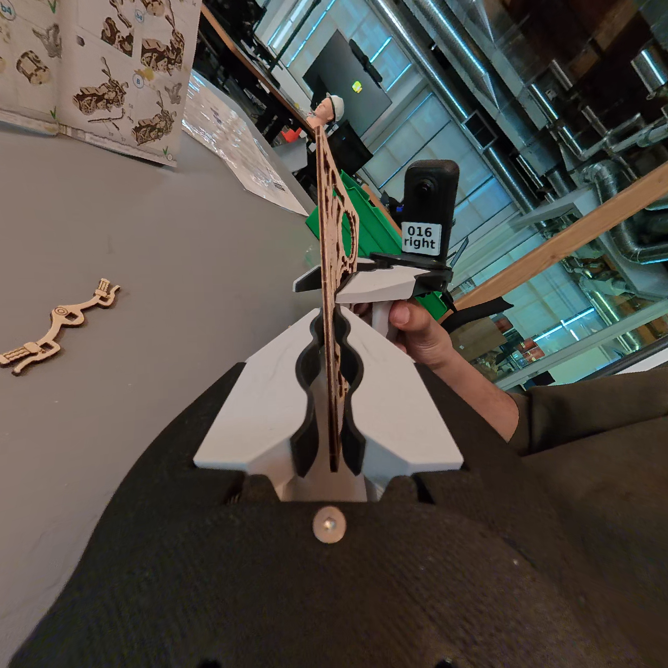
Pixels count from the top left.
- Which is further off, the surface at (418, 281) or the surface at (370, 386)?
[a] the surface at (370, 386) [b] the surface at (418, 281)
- [b]
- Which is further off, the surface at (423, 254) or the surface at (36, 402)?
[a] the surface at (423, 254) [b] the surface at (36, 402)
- [a]
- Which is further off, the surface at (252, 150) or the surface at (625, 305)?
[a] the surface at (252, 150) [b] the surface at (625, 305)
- [b]
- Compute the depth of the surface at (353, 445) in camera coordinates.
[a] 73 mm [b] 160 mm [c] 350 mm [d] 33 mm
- [a]
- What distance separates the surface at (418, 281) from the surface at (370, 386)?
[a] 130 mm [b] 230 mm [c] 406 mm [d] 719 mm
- [a]
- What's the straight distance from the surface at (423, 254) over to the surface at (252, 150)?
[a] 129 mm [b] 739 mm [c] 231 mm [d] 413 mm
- [d]
